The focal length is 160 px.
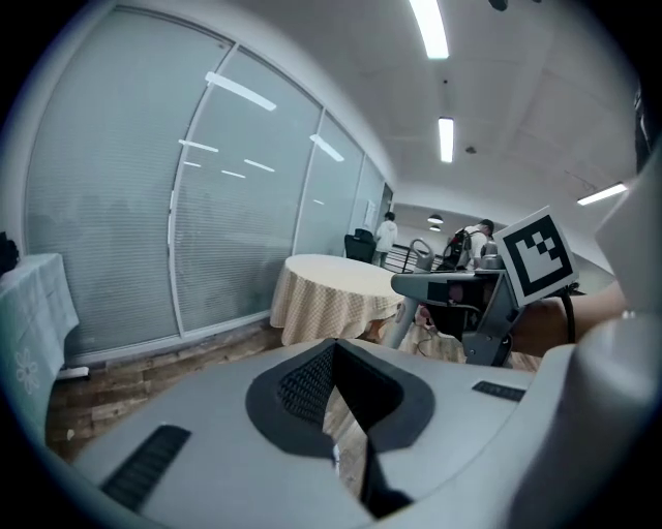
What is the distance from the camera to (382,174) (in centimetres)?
290.1

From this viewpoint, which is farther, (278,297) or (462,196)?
(462,196)

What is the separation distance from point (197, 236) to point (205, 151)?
1.865 feet

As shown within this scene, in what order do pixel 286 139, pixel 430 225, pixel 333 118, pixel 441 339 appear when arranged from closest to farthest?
pixel 286 139 < pixel 333 118 < pixel 441 339 < pixel 430 225

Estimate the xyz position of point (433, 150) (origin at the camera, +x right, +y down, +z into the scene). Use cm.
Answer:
(236.0, -263.8, 280.9)

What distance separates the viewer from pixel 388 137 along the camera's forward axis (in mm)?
2609

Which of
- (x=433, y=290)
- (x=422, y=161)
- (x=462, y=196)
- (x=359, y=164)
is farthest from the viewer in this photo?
(x=422, y=161)

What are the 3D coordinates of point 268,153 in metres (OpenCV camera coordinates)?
(-0.525, -0.896, 1.073)

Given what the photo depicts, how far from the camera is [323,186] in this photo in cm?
170.8

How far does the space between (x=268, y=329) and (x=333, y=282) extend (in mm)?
964

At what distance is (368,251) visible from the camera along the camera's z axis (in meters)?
1.958

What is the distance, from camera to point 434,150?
2.790 m

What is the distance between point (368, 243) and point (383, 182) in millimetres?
2007

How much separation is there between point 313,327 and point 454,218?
15.836 feet

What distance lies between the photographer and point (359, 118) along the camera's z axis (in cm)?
182.6

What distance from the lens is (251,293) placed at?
53.24 inches

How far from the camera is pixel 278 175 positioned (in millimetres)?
1225

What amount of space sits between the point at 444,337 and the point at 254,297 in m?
2.307

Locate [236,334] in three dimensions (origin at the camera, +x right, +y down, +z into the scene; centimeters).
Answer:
(-85.3, 63.4, 118.9)

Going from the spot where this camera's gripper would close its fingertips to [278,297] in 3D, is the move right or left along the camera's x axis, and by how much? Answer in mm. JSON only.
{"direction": "left", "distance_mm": 377}

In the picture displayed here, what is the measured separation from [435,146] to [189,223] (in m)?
4.367

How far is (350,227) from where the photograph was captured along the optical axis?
248.1cm

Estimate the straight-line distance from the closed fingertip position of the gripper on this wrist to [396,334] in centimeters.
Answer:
10.3

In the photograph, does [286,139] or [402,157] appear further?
[402,157]

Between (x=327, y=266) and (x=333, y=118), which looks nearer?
(x=327, y=266)

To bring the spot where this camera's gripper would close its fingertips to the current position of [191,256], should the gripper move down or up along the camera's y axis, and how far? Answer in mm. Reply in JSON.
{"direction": "up", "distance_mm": 95}

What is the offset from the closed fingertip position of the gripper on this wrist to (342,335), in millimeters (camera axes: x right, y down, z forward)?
(48, 351, 715)
